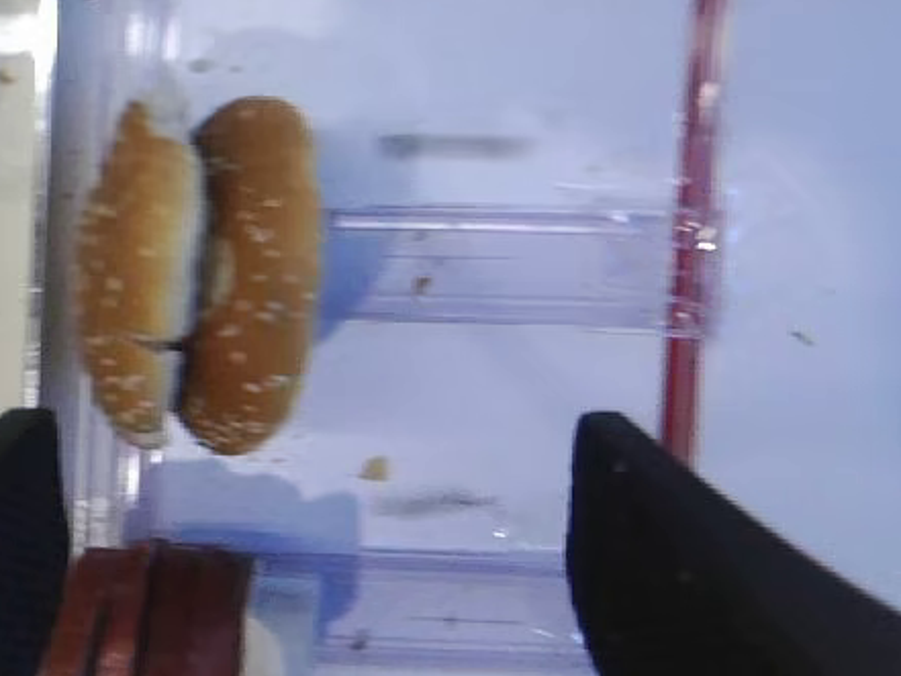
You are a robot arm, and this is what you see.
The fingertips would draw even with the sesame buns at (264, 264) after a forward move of 10.4 centimetres.
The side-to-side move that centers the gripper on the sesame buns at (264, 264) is 1.1 centimetres to the left.
